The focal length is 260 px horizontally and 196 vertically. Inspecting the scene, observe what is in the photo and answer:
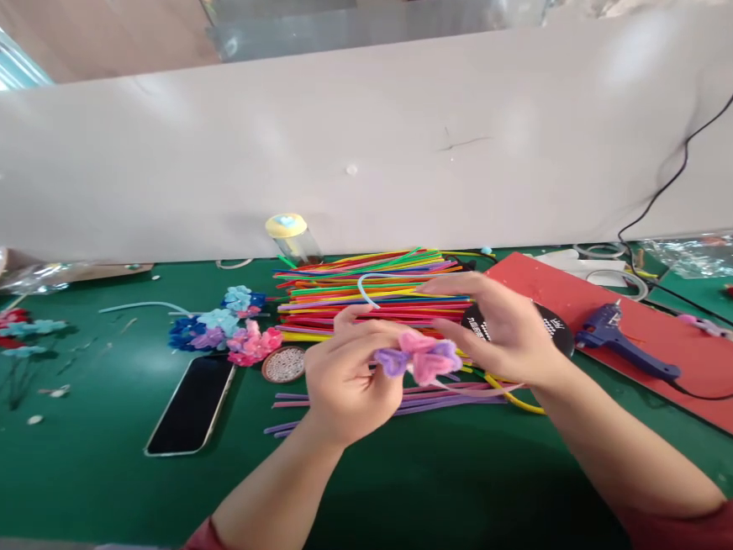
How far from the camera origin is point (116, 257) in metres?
0.725

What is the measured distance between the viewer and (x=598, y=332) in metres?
0.344

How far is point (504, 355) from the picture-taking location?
16.0cm

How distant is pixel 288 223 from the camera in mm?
458

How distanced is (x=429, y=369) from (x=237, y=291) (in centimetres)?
43.0

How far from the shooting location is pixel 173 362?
0.467 metres

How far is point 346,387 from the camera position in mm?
148

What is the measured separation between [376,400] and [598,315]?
0.398 meters

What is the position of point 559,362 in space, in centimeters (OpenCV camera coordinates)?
(13.1, 7.9, 17.0)

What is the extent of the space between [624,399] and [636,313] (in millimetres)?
169

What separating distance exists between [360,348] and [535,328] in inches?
4.39

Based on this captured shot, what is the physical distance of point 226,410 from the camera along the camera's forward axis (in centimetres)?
38.6

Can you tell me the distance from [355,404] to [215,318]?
0.369 metres

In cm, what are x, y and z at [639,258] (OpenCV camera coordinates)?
(52.2, -4.2, 46.3)

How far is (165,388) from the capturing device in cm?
42.4

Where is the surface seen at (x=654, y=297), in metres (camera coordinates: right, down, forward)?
(0.479, 0.049, 0.401)

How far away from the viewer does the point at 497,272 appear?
475 mm

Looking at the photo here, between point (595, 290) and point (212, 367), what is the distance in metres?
0.638
